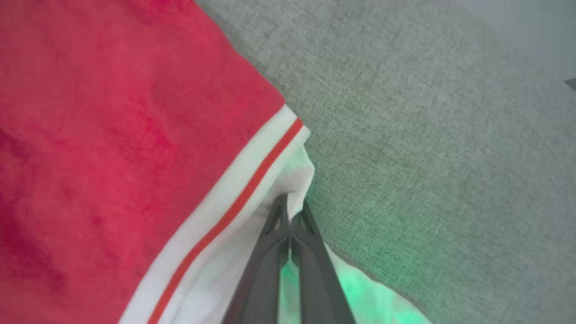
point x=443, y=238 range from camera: 96 millimeters
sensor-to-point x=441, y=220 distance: 97 millimeters
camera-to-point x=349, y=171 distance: 97 millimeters
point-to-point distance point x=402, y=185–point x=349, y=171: 24 millimeters
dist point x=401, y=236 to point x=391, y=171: 28 millimeters
